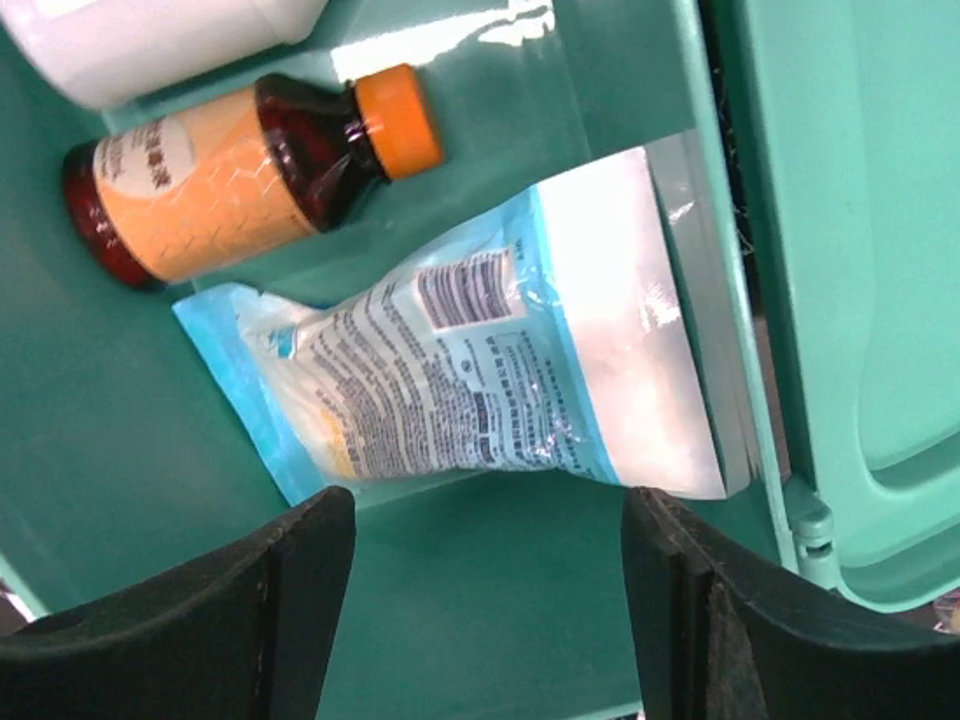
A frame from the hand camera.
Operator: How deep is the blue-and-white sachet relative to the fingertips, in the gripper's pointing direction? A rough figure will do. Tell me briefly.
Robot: Roughly 5 centimetres ahead of the tips.
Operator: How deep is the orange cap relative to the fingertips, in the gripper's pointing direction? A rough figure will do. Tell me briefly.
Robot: Roughly 10 centimetres ahead of the tips.
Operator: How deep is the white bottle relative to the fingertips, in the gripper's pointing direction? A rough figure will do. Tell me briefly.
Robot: Roughly 10 centimetres ahead of the tips.
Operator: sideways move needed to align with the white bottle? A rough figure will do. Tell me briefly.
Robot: Best guess: 8 centimetres left.
